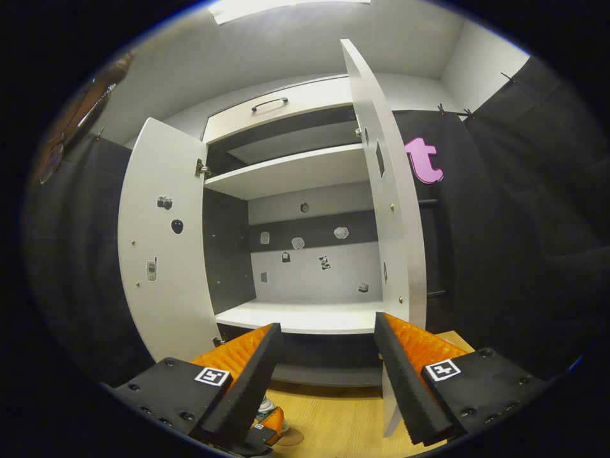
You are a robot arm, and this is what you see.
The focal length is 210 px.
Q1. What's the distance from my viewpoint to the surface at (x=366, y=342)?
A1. 60.3 centimeters from the camera.

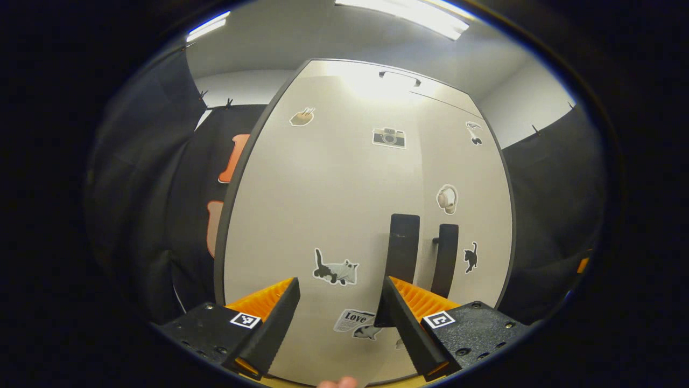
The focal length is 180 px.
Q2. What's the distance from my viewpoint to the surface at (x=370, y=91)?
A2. 32.0 centimeters from the camera.

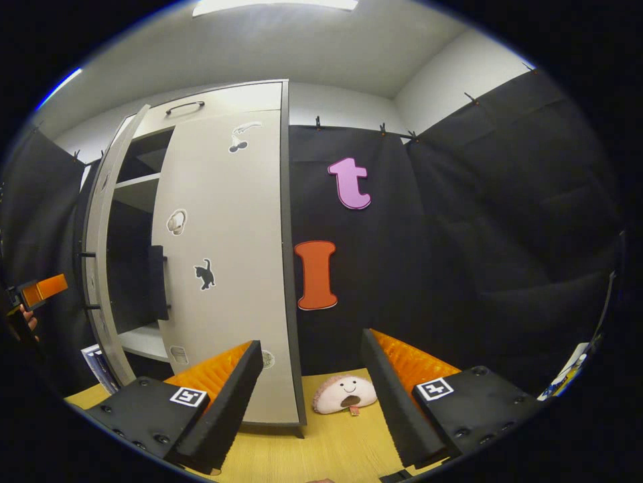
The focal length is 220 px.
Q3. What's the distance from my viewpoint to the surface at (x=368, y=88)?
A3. 157.0 centimeters from the camera.

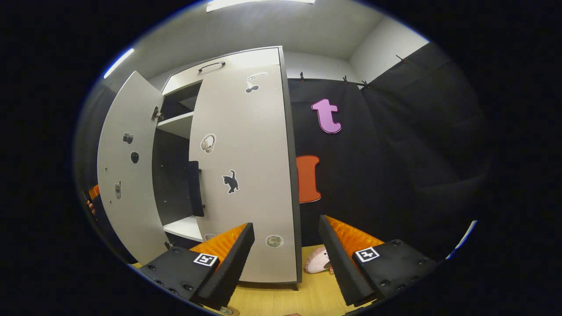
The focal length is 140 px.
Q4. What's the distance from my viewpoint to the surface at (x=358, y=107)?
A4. 86.0 centimeters from the camera.

